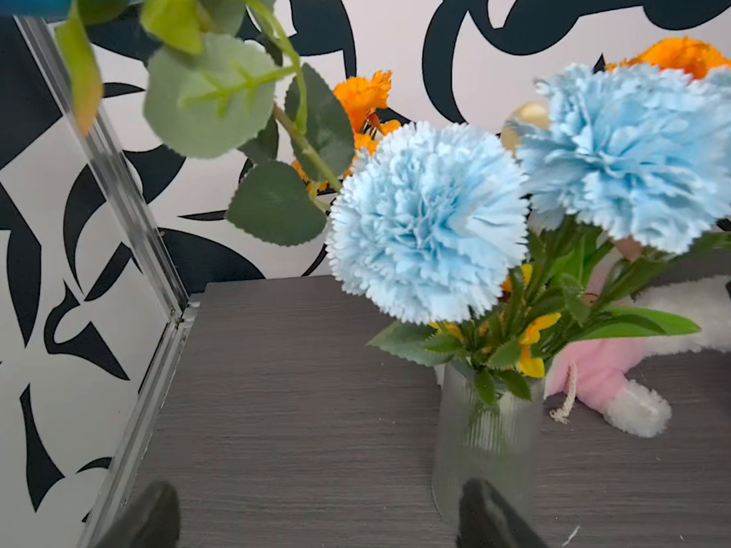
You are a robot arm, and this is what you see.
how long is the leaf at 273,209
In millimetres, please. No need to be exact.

around 32mm

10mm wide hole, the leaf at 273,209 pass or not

no

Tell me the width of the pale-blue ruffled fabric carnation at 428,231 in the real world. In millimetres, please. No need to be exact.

around 65mm

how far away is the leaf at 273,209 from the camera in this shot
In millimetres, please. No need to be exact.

around 143mm

